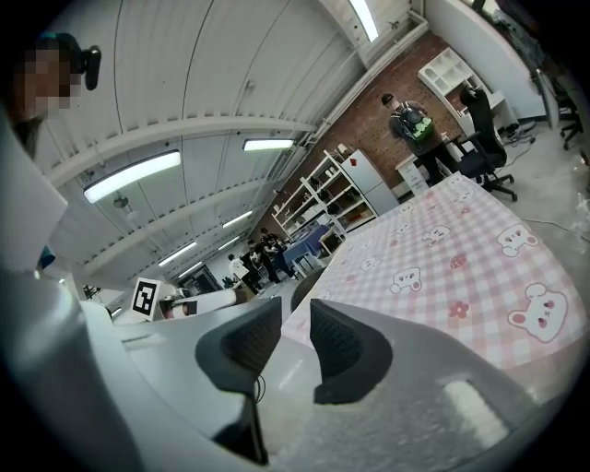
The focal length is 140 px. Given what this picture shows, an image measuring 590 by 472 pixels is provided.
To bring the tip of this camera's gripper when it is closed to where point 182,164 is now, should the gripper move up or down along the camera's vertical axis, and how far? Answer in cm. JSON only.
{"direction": "up", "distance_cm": 101.4}

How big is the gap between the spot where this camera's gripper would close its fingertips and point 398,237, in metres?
0.518

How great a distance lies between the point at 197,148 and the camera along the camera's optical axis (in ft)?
5.277

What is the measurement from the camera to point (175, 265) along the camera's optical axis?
14.047 feet

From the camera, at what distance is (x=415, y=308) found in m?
0.202

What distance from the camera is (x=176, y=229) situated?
9.128ft

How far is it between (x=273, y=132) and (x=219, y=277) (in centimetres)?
554.8

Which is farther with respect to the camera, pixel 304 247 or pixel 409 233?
pixel 304 247

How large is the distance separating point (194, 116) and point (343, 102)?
2709 mm

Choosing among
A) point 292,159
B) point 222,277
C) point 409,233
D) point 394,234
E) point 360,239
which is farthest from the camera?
point 222,277

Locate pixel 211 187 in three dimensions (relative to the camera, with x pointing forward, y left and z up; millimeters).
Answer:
(2617, 1800, 883)

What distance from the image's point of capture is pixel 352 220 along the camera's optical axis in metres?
3.441

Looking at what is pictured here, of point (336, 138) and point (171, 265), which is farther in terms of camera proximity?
point (171, 265)

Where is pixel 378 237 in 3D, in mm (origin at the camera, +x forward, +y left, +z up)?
(577, -363, -35)

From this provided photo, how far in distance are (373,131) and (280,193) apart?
3.051 meters

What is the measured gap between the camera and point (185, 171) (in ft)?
5.808

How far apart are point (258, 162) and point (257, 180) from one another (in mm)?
752

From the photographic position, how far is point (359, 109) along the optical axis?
2.335 metres

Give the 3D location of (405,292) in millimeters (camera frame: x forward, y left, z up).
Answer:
(252, -240, -141)

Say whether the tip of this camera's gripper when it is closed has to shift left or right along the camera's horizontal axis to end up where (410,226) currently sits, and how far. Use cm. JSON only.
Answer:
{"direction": "right", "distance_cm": 43.3}

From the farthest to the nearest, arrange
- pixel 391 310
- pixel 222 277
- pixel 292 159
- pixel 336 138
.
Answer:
pixel 222 277
pixel 292 159
pixel 336 138
pixel 391 310

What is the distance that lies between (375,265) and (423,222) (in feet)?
0.764

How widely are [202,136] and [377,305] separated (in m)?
2.375

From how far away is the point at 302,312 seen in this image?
0.480 meters

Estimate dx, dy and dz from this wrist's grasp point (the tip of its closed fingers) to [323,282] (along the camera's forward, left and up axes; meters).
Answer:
(0.475, -0.119, -0.176)

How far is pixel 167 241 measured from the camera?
2.851 metres

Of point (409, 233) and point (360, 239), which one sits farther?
point (360, 239)
